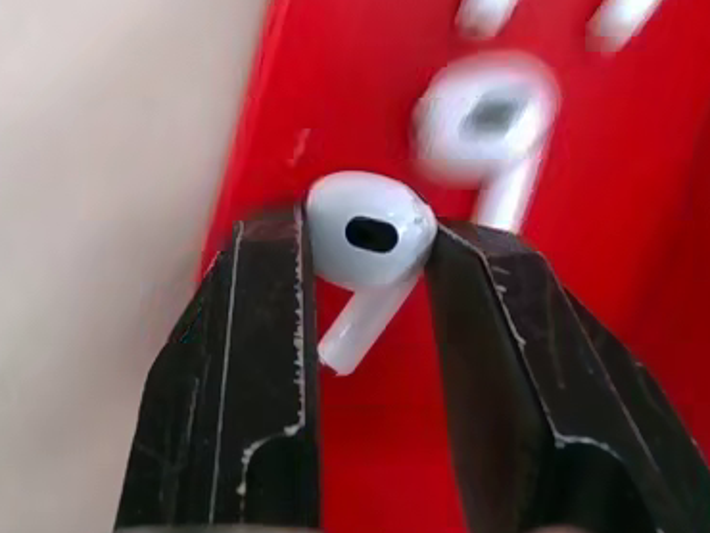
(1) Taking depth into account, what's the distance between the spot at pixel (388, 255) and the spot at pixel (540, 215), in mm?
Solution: 33 mm
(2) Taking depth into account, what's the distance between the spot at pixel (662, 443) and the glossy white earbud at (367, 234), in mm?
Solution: 47 mm
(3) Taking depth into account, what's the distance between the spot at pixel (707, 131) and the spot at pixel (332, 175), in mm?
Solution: 60 mm
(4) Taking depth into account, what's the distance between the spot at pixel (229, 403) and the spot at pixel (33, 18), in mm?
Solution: 65 mm
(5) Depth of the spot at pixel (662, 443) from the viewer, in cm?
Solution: 6.6 cm
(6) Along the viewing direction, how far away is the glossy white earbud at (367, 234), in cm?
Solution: 10.2 cm
